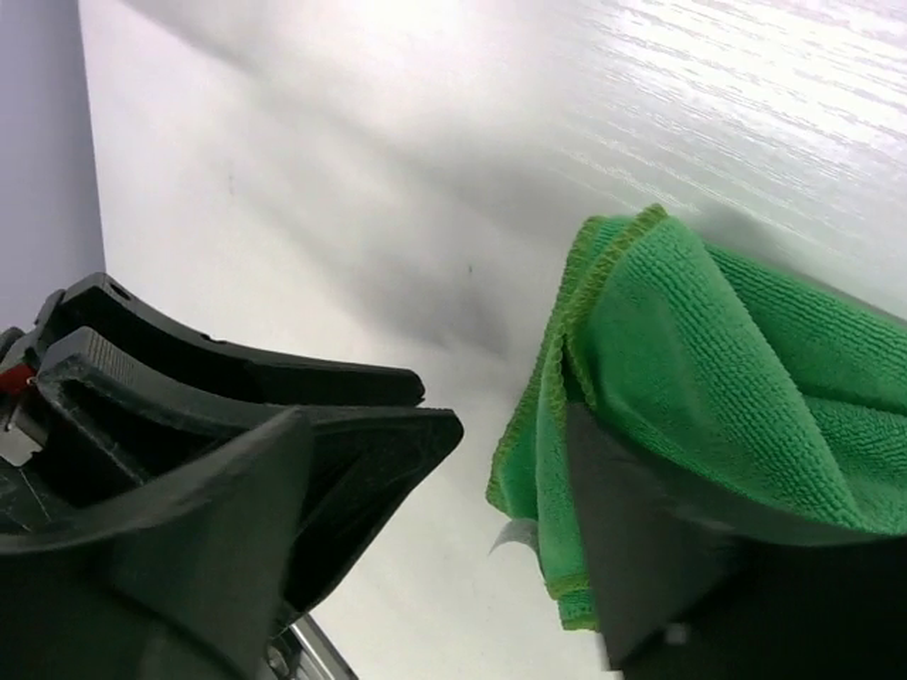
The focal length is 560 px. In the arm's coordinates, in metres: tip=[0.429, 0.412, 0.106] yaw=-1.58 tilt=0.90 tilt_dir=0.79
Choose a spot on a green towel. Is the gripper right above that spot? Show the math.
Green towel: pixel (747, 376)
Spot straight below the gripper: (576, 353)
Error right in the image ≈ 0.066 m
Error up in the image ≈ 0.018 m (as if seen from straight overhead; perspective puts the point's pixel below the landing spot)
Image right, in the arm's axes = (cos(yaw), sin(yaw)) = (cos(-1.58), sin(-1.58)) = (-0.009, -1.000)
Image up, in the arm's axes = (-sin(yaw), cos(yaw)) = (1.000, -0.009)
Move = error right × image right + error up × image up = 0.066 × (-0.009, -1.000) + 0.018 × (1.000, -0.009) = (0.017, -0.066) m
New position = tip + move = (0.429, 0.412) + (0.017, -0.066) = (0.446, 0.346) m
Length of the move = √(0.017² + (-0.066)²) = 0.068 m
Lined up (within 0.02 m)? 0.068 ≥ 0.02, so no
